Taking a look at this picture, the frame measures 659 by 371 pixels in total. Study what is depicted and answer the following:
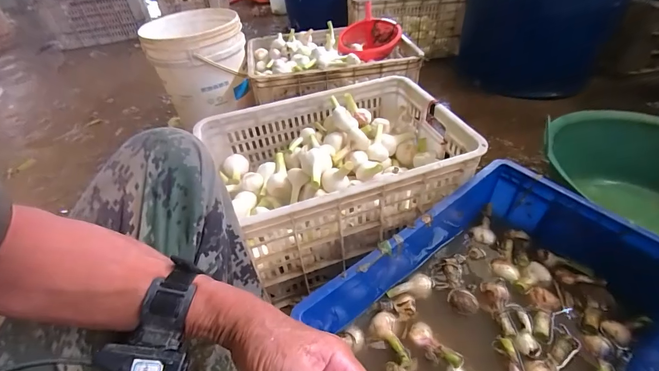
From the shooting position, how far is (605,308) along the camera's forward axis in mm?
545

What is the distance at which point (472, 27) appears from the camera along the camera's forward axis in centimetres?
144.1

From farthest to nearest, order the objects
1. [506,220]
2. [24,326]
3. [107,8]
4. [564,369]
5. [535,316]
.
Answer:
1. [107,8]
2. [506,220]
3. [535,316]
4. [564,369]
5. [24,326]

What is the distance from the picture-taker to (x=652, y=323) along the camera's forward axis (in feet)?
1.717

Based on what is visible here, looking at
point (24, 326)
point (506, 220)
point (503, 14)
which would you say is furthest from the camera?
point (503, 14)

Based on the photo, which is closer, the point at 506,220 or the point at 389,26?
the point at 506,220

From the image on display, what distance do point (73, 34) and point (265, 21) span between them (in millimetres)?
1233

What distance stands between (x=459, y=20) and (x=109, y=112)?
5.274 feet

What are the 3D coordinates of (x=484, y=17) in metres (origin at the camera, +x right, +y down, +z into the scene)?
(0.654, -0.708, 1.353)

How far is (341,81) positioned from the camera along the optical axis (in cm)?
97.2

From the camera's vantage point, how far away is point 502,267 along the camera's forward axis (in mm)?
610

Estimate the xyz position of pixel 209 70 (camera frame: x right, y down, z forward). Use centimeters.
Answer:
(-36.3, -34.8, 99.3)

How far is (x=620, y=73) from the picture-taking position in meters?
1.354

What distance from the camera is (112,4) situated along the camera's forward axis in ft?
6.816

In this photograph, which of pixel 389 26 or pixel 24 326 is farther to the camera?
pixel 389 26

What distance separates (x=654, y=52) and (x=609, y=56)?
141 mm

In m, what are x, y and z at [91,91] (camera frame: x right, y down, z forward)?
(-1.271, -0.502, 1.768)

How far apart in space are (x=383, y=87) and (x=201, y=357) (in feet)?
2.259

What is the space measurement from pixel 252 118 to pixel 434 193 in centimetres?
44.8

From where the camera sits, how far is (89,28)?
83.55 inches

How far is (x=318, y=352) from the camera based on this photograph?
0.259 meters

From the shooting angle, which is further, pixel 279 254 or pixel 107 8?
pixel 107 8

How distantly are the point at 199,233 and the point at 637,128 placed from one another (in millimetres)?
1067
